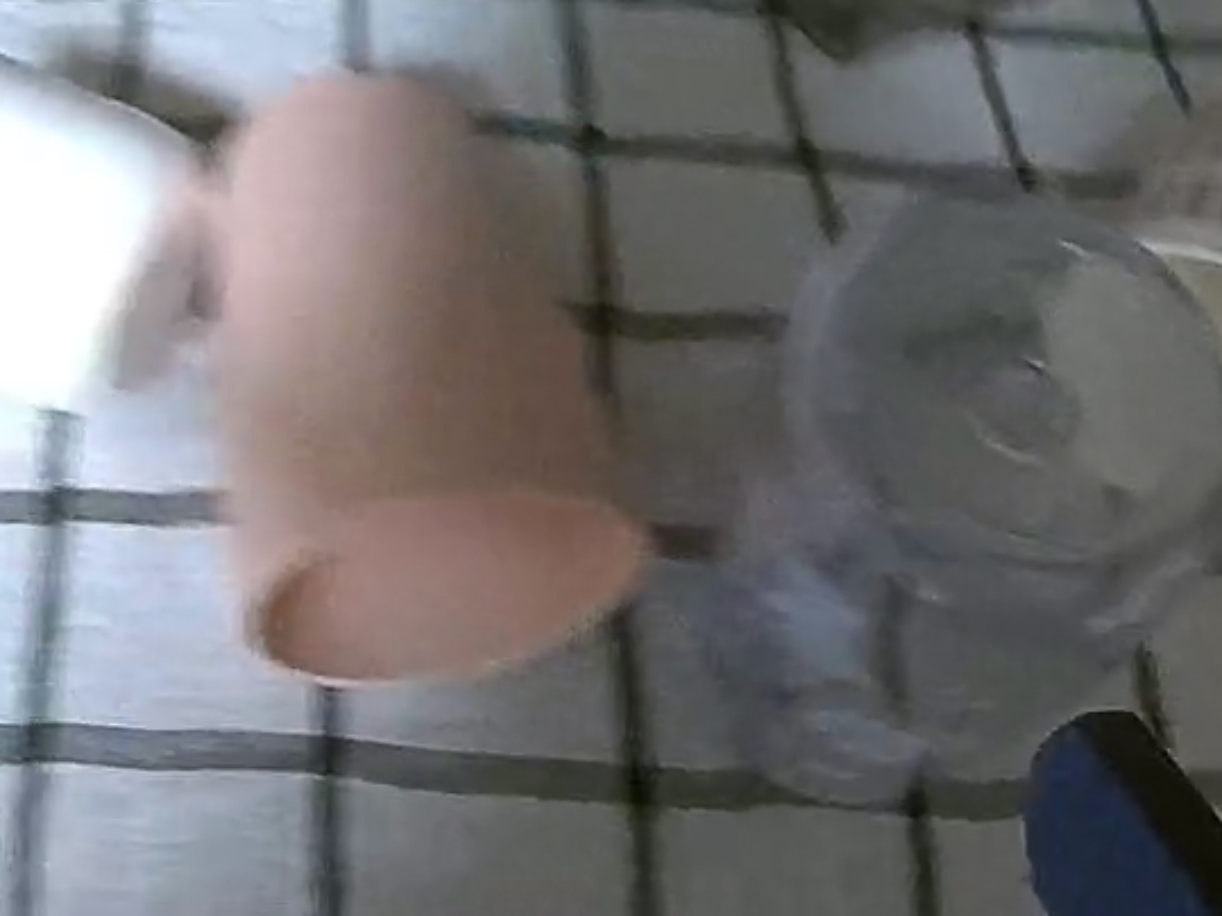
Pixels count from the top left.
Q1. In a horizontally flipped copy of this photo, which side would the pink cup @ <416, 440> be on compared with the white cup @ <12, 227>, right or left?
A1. left

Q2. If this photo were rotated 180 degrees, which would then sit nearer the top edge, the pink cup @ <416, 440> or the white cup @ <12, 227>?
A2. the pink cup

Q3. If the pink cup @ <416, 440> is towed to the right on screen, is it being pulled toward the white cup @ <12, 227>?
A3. no

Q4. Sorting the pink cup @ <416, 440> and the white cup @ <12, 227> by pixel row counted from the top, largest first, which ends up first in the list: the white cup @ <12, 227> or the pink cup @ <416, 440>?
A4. the pink cup

